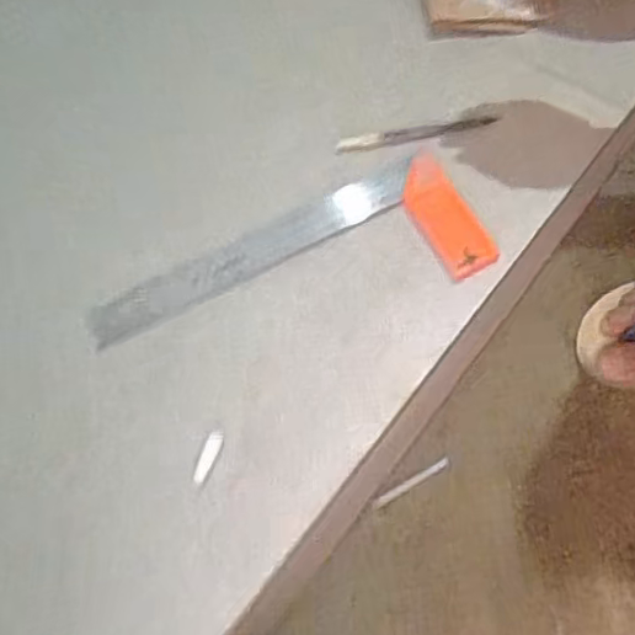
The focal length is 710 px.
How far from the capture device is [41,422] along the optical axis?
22.50 inches

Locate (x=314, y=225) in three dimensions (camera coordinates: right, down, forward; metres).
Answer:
(-0.002, -0.079, 0.601)

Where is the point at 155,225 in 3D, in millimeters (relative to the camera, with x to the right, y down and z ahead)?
(-130, -79, 612)

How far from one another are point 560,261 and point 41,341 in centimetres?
43.9

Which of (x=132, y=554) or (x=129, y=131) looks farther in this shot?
(x=129, y=131)

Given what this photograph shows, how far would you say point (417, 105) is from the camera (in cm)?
62.5

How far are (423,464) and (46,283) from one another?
33.1 centimetres

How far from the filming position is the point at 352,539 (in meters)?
0.573

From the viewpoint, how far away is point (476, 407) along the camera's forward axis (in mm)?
597

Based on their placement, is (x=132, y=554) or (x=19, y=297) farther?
(x=19, y=297)

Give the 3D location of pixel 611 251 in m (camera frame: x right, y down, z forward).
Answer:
(0.276, -0.061, 0.629)

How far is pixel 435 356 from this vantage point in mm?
533

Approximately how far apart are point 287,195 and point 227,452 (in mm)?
214

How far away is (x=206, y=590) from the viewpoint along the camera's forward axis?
1.655 feet

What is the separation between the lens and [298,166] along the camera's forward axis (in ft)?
2.018

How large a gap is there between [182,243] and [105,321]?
0.275 ft

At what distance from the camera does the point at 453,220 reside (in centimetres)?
57.0

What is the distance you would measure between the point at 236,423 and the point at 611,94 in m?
0.436

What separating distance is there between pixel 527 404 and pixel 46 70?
0.474 m

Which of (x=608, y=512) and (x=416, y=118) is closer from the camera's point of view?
(x=608, y=512)

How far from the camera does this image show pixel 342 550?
22.47 inches
